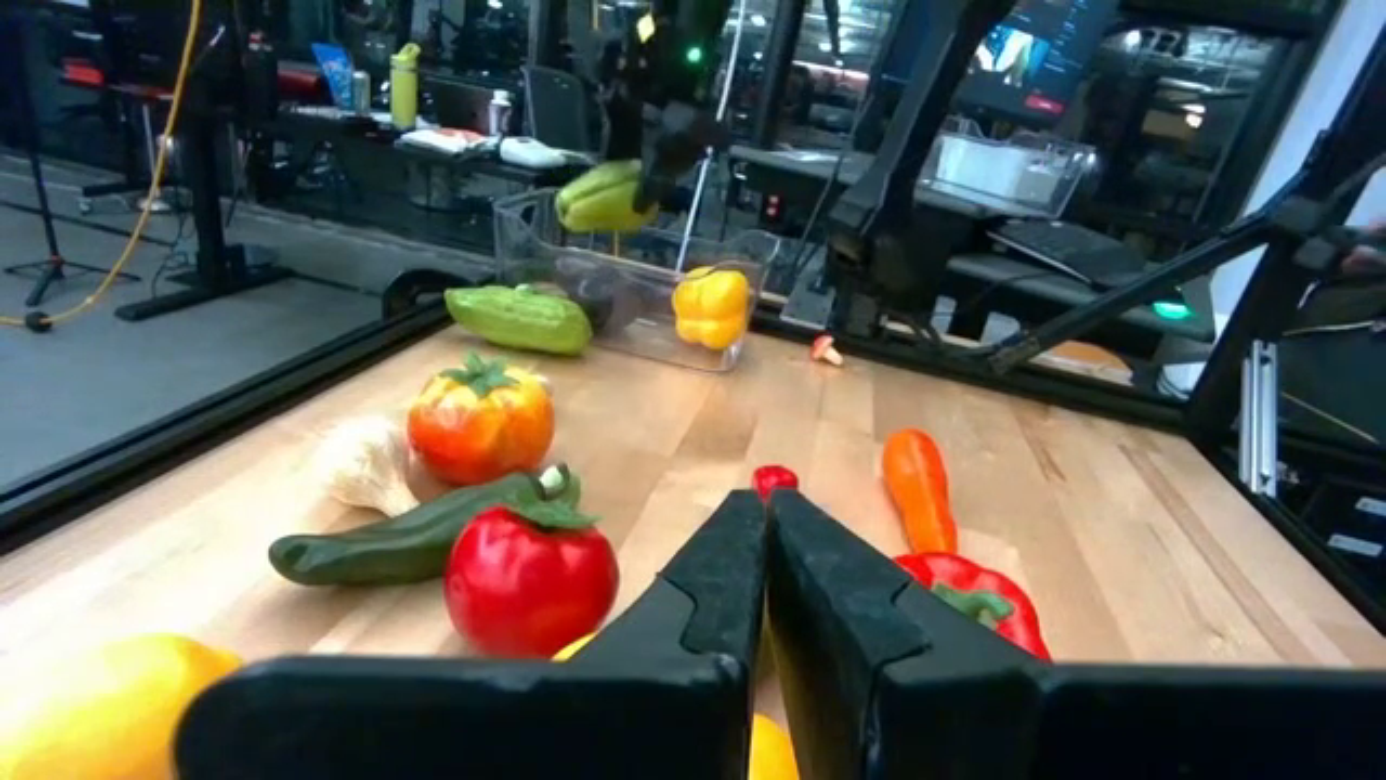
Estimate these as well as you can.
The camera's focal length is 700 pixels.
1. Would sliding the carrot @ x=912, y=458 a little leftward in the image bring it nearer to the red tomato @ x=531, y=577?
yes
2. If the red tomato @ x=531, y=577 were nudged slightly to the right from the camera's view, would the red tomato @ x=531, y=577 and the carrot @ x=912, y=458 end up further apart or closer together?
closer together
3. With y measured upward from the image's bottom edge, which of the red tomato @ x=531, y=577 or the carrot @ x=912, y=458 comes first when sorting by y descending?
the carrot
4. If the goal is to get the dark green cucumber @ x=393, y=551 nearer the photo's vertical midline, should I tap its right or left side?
left
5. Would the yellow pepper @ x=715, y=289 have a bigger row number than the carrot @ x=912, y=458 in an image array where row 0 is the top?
no
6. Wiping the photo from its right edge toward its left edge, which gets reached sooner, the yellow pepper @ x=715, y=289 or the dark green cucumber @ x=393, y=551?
the yellow pepper
